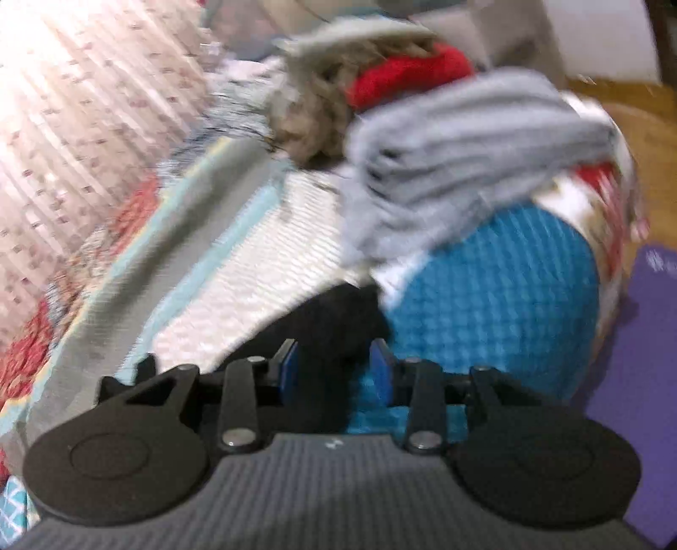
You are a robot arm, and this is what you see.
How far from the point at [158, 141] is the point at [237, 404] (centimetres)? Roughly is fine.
Measured point to point, the point at [237, 404] and the point at [158, 141] are 142 centimetres apart.
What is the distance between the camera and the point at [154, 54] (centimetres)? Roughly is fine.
The point at [154, 54] lies at roughly 93 centimetres from the camera.
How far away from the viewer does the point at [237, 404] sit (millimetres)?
The estimated depth of the point at [237, 404] from the camera is 68 millimetres.
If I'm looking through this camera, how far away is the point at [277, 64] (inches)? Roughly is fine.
Relative to the camera, the point at [277, 64] sits at a depth of 25 inches.
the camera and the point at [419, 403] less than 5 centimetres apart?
Nope
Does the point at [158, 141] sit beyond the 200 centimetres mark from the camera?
Nope
